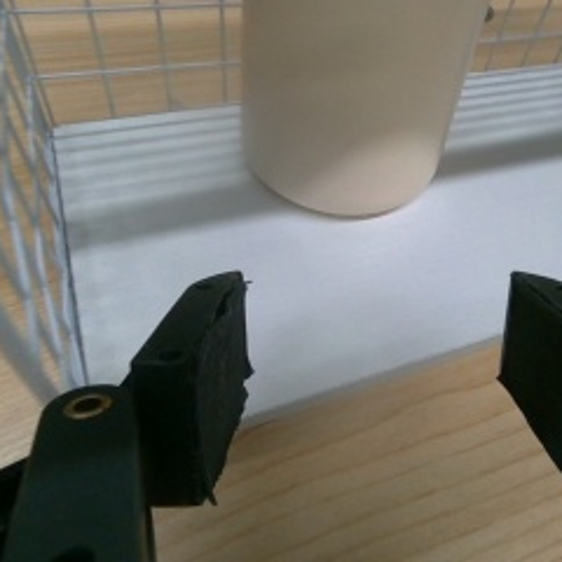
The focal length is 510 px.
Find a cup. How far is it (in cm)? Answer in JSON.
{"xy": [352, 99], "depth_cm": 16.4}
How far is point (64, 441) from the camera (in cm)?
6.0
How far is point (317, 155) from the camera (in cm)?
18.2
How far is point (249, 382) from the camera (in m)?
0.158
